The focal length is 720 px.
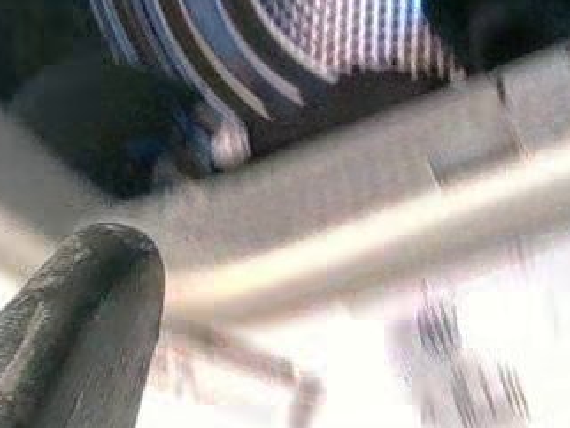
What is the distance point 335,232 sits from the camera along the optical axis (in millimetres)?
195

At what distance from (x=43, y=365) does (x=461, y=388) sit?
0.563ft

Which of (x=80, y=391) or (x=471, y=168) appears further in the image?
(x=471, y=168)

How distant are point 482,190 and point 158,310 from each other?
4.38 inches

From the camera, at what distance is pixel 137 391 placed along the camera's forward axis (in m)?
0.090

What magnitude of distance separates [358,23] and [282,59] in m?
0.085

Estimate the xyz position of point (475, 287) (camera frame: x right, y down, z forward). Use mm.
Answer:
(60, 23, 224)

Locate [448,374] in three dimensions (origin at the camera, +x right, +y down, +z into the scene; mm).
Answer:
(50, 49, 219)

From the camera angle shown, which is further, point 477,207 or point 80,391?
point 477,207

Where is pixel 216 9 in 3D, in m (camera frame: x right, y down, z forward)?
(-0.069, -0.209, 0.740)

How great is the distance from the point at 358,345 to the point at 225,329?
5.0cm

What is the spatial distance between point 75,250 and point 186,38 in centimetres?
67.8

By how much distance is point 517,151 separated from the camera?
18.9 centimetres

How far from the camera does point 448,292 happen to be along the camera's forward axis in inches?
8.91

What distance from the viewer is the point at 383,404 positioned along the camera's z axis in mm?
223

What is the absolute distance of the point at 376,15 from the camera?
711 mm

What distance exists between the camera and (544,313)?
0.214m

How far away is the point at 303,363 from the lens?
0.759ft

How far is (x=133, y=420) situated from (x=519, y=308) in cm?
15.5

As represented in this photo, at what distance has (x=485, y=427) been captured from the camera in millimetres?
211
